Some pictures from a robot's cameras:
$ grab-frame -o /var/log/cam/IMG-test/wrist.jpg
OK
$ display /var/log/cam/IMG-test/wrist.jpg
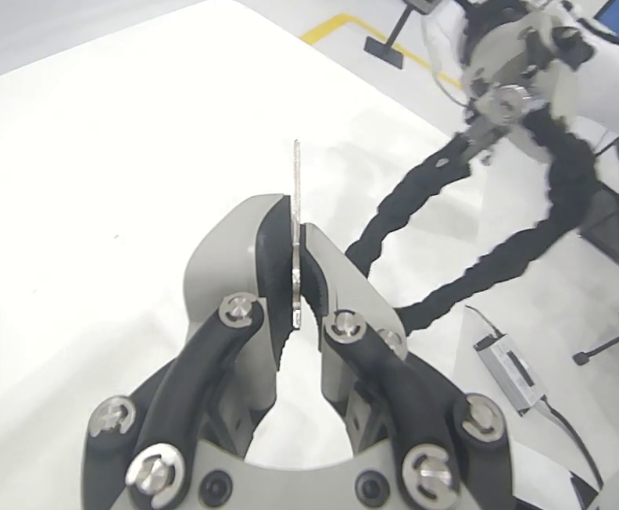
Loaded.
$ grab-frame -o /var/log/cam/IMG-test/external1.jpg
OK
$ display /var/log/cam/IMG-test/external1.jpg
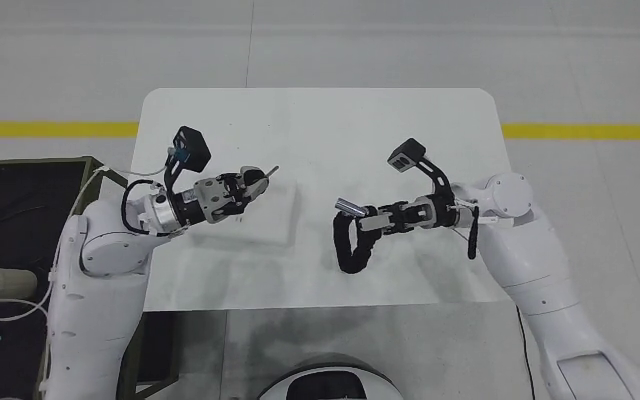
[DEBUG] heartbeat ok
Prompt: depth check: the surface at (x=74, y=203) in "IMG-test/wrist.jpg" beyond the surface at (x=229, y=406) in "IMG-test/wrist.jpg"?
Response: Yes.

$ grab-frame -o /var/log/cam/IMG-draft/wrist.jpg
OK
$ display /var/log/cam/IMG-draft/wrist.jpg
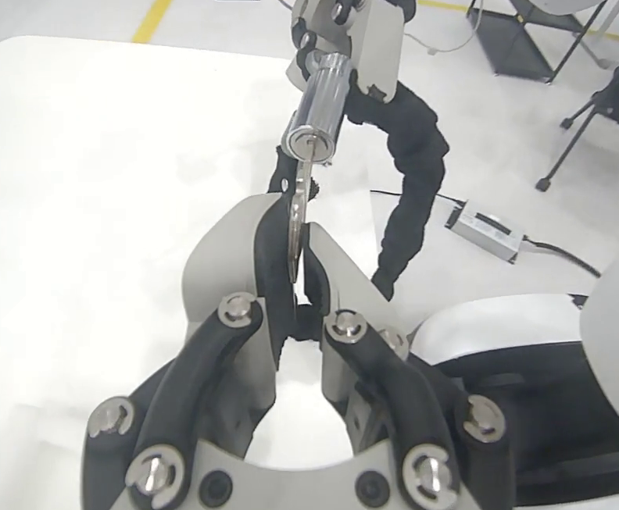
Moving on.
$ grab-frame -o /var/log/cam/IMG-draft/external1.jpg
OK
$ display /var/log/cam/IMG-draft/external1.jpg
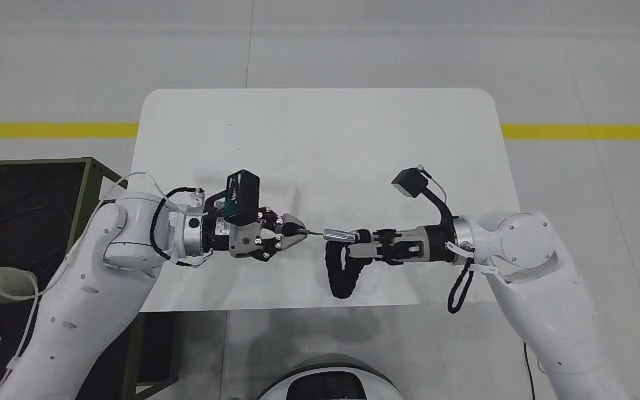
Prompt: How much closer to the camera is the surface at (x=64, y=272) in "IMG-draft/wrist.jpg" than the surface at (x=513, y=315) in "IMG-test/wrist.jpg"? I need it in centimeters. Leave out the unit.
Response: 123.4

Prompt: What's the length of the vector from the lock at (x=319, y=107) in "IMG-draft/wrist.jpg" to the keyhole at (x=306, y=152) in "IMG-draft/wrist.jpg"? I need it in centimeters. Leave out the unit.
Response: 1.7

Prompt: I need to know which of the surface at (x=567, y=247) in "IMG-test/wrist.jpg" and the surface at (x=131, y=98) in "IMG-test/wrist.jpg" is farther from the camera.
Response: surface at (x=567, y=247) in "IMG-test/wrist.jpg"

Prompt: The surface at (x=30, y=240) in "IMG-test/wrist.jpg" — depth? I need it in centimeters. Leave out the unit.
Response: 30.6

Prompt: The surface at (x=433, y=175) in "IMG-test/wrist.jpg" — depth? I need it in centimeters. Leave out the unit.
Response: 23.9

